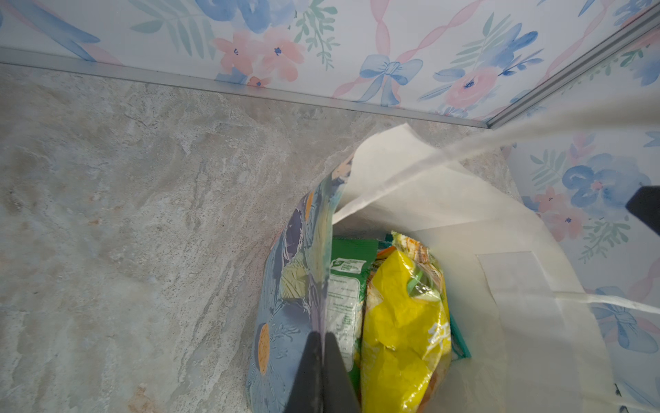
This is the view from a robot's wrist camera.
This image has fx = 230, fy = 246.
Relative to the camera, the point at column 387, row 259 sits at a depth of 6.1 inches.
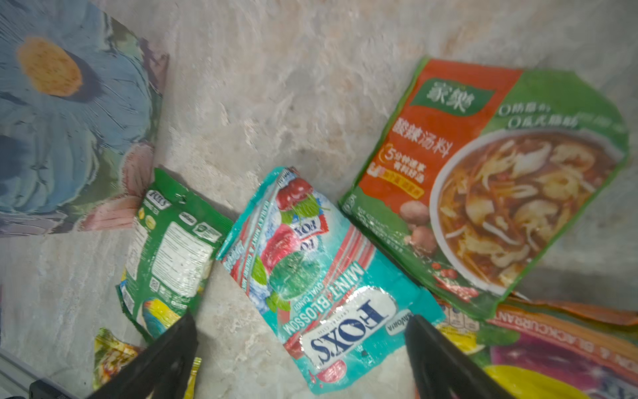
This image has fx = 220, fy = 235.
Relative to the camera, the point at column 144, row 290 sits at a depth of 9.6 inches.
